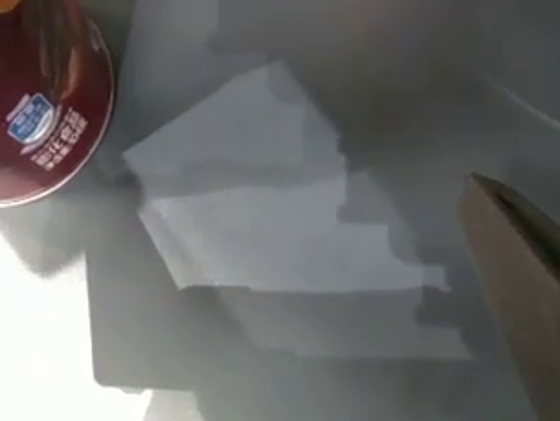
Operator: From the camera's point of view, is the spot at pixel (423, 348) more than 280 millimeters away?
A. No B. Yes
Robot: A
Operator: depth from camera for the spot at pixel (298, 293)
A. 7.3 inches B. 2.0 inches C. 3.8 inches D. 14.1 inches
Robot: A
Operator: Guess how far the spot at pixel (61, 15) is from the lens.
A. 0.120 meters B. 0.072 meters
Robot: A
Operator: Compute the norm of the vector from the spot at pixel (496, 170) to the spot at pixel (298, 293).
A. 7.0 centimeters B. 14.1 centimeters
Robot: A
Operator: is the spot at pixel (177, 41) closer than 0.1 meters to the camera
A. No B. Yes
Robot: A
